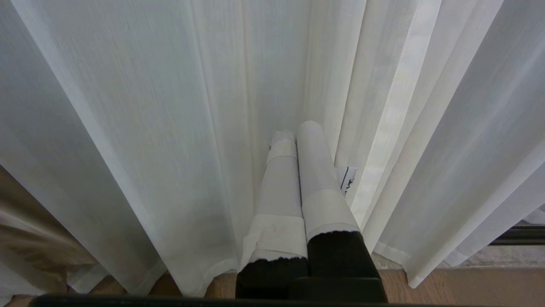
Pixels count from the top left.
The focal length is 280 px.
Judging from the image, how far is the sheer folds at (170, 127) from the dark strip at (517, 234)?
Approximately 1204 millimeters.
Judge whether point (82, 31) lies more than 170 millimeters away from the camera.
Yep.
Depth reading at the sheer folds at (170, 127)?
The camera is 477 millimeters from the sheer folds at (170, 127).
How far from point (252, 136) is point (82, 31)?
Looks like 284 millimeters.
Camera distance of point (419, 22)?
The camera is 298 millimeters from point (419, 22).
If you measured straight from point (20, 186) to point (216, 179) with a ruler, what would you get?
About 358 millimeters, straight-line.
